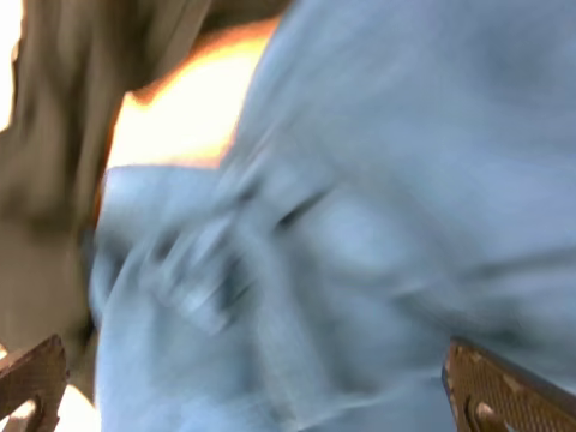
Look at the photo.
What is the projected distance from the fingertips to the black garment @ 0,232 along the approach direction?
about 4.6 inches
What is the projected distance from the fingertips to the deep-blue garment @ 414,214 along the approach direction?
about 5.9 inches
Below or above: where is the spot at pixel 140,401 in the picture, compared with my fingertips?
below
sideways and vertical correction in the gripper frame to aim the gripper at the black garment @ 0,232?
5.6 inches left, 1.2 inches down
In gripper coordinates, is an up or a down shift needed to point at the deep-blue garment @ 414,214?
down
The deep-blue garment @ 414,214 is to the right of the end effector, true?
yes
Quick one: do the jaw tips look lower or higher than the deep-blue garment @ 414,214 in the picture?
lower
